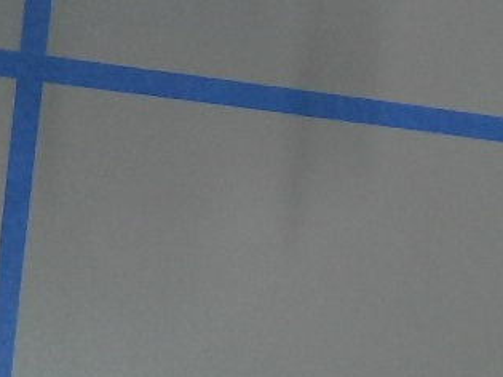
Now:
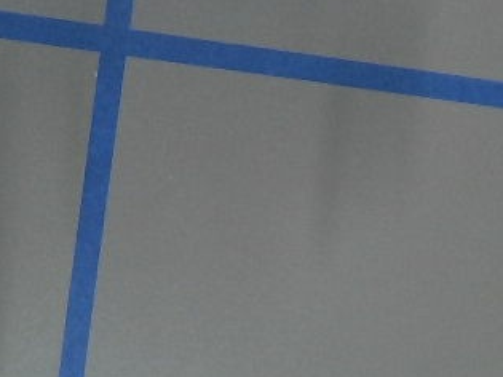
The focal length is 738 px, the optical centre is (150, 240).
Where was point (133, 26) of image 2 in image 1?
[49, 52]
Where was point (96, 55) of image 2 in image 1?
[12, 81]
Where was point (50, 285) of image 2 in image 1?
out of view
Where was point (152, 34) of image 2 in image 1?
[68, 60]
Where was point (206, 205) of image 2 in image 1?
[127, 228]
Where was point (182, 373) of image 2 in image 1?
out of view
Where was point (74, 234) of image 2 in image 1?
out of view
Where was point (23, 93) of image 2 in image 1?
out of view
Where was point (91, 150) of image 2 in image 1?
[10, 176]
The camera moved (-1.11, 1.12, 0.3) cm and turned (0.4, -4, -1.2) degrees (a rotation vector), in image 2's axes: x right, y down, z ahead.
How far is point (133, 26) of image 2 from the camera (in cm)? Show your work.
Same point in image 1: (49, 52)
Lens distortion: small
Without the rotation = (49, 52) rotated by (-0.4, 4, 1.2) degrees = (105, 57)
Parallax in y = 57 − 26 = 31 px
Pixels from centre = 57 − 240 = -183 px
Depth = (focal length × move down − pixels from centre × move ahead) ÷ parallax = (738 × 1.12 − (-183) × 0.3) ÷ 31 = (826.56 − (-54.9)) ÷ 31 = 881.46 ÷ 31 = 28.4 cm
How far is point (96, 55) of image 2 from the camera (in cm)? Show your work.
Same point in image 1: (12, 81)
Lens distortion: small
Without the rotation = (12, 81) rotated by (-0.4, 4, 1.2) degrees = (68, 86)
Parallax in y = 86 − 55 = 31 px
Pixels from centre = 86 − 240 = -154 px
Depth = (focal length × move down − pixels from centre × move ahead) ÷ parallax = (738 × 1.12 − (-154) × 0.3) ÷ 31 = (826.56 − (-46.2)) ÷ 31 = 872.76 ÷ 31 = 28.2 cm
